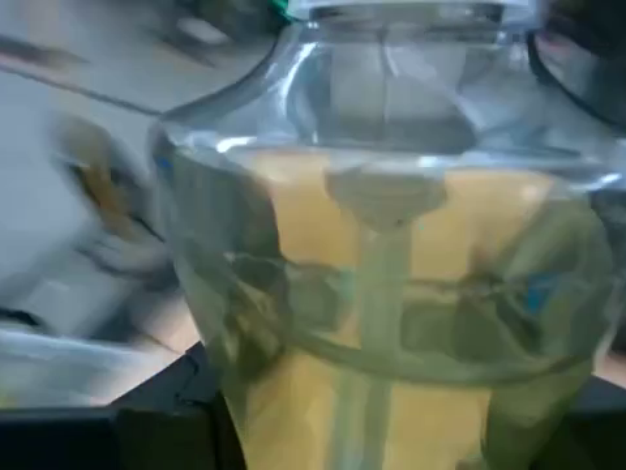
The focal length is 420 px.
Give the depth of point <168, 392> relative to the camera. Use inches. 2.4
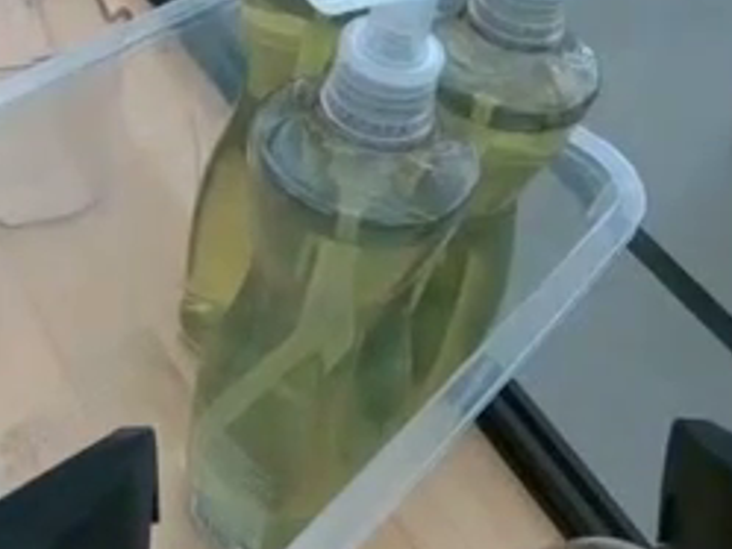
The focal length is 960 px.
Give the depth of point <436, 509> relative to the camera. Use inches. 15.9
